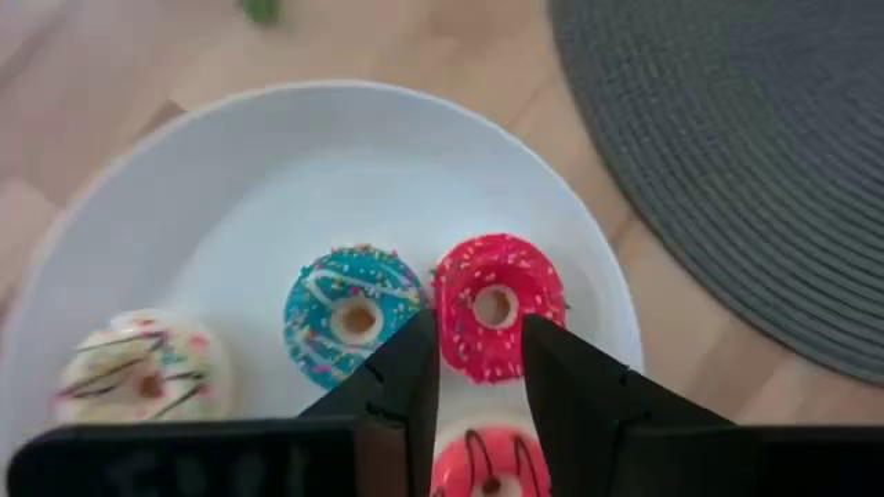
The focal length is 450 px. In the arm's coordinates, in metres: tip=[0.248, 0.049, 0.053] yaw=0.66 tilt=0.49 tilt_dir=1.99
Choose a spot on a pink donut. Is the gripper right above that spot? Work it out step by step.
Pink donut: pixel (495, 267)
Going straight down, the gripper lands at: (461, 324)
Gap right in the picture ≈ 0.013 m
Gap up in the picture ≈ 0.019 m
Picture right, in the arm's axes = (cos(yaw), sin(yaw)) = (cos(0.66), sin(0.66)) = (0.790, 0.613)
Picture up, in the arm's axes = (-sin(yaw), cos(yaw)) = (-0.613, 0.790)
Move = gap right * picture right + gap up * picture up = 0.013 * (0.790, 0.613) + 0.019 * (-0.613, 0.790) = (-0.001, 0.023) m
Target = tip + move = (0.248, 0.049) + (-0.001, 0.023) = (0.247, 0.072) m
Length of the move = sqrt((-0.001)^2 + 0.023^2) = 0.023 m
Lined up (within 0.02 m)? 0.023 >= 0.02, so no
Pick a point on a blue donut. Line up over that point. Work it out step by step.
Blue donut: pixel (357, 280)
Going straight down, the gripper lands at: (461, 324)
Gap right in the picture ≈ -0.035 m
Gap up in the picture ≈ 0.014 m
Picture right, in the arm's axes = (cos(yaw), sin(yaw)) = (cos(0.66), sin(0.66)) = (0.790, 0.613)
Picture up, in the arm's axes = (-sin(yaw), cos(yaw)) = (-0.613, 0.790)
Move = gap right * picture right + gap up * picture up = -0.035 * (0.790, 0.613) + 0.014 * (-0.613, 0.790) = (-0.036, -0.010) m
Target = tip + move = (0.248, 0.049) + (-0.036, -0.010) = (0.212, 0.039) m
Length of the move = sqrt((-0.036)^2 + (-0.010)^2) = 0.037 m
Lined up already (within 0.02 m)? 0.037 >= 0.02, so no
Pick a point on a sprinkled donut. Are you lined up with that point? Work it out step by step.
Sprinkled donut: pixel (148, 373)
Going straight down, the gripper lands at: (461, 324)
Gap right in the picture ≈ -0.099 m
Gap up in the picture ≈ -0.015 m
Picture right, in the arm's axes = (cos(yaw), sin(yaw)) = (cos(0.66), sin(0.66)) = (0.790, 0.613)
Picture up, in the arm's axes = (-sin(yaw), cos(yaw)) = (-0.613, 0.790)
Move = gap right * picture right + gap up * picture up = -0.099 * (0.790, 0.613) + (-0.015) * (-0.613, 0.790) = (-0.069, -0.073) m
Target = tip + move = (0.248, 0.049) + (-0.069, -0.073) = (0.179, -0.024) m
Length of the move = sqrt((-0.069)^2 + (-0.073)^2) = 0.100 m
Lined up (within 0.02 m)? 0.100 >= 0.02, so no
